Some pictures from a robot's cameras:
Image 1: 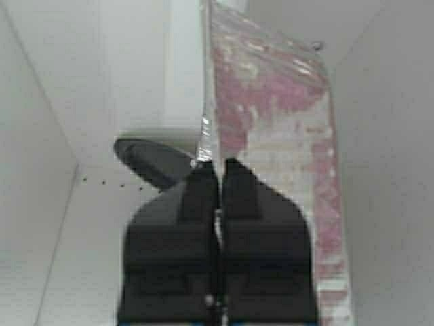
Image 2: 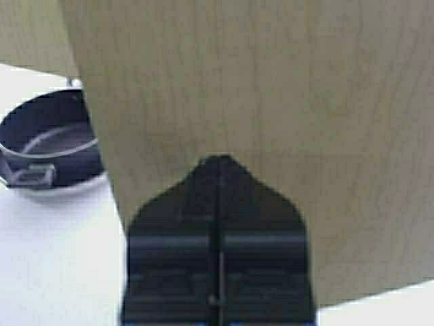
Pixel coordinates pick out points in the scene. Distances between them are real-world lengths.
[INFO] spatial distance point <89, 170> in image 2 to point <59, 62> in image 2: 10 in
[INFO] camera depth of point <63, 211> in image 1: 26 in
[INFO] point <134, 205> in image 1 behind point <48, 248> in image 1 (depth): 4 in
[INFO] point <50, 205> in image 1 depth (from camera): 24 in
